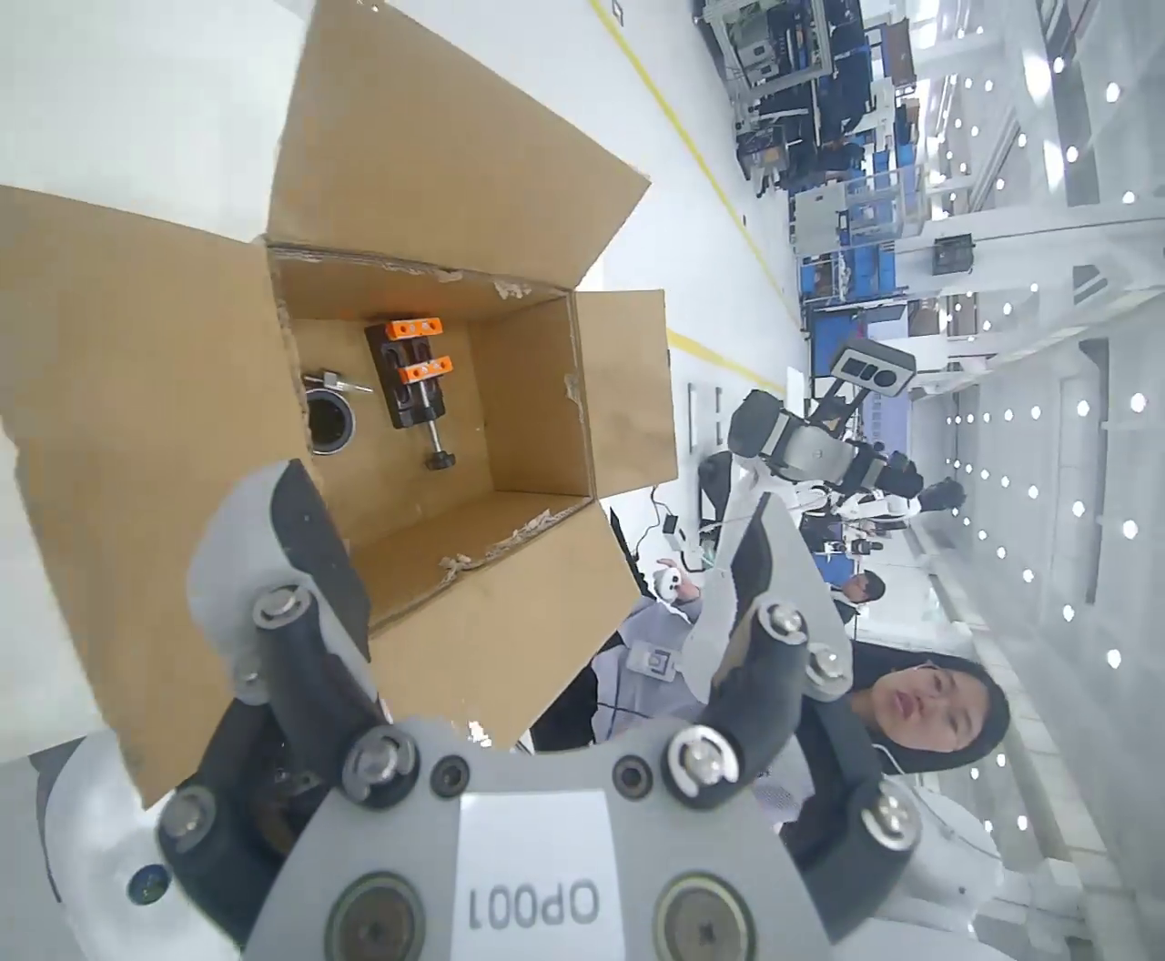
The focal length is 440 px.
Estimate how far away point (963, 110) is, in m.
4.845
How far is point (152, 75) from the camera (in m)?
0.283
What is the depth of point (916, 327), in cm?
607.3
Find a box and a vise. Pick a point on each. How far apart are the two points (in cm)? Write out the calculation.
Box: pixel (439, 147), depth ≈ 23.2 cm
Vise: pixel (413, 384), depth ≈ 45.2 cm
Gap across the image ≈ 11.9 cm
Depth gap = 45.2 − 23.2 = 22.0 cm
Total distance = √(gap across the image² + depth gap²) = √(11.9² + 22.0²) = 25.0 cm
